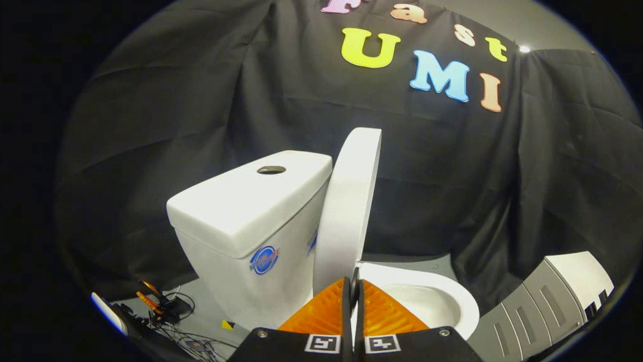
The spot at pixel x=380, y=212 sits 1.121 meters from the camera.
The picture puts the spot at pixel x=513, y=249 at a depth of 0.727 meters.
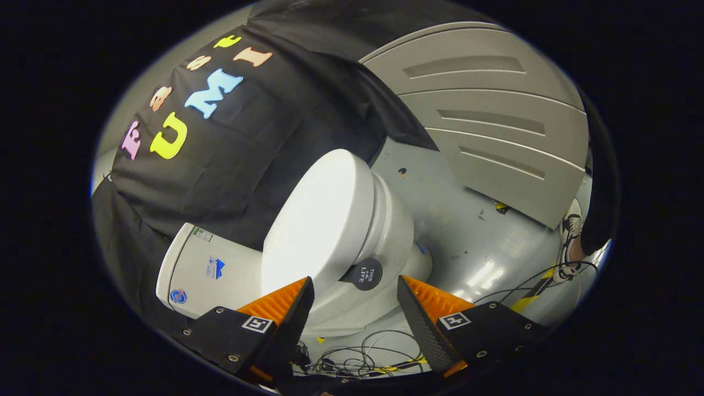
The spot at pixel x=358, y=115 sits 1.092 meters from the camera.
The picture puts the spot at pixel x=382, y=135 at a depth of 1.176 meters.
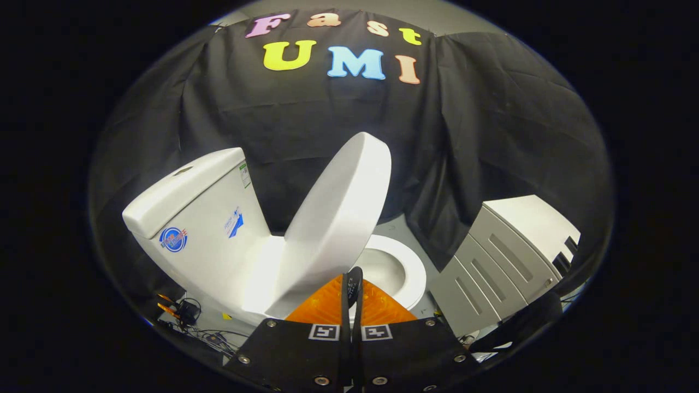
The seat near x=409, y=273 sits 0.416 meters from the camera.
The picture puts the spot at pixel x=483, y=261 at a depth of 0.395 meters.
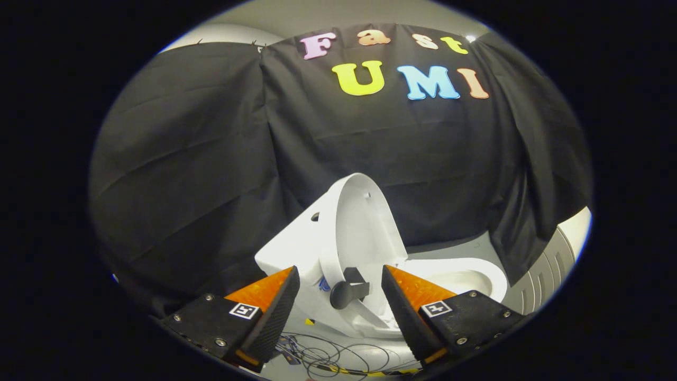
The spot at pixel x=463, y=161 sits 0.917 meters from the camera.
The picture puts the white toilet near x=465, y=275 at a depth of 0.373 meters.
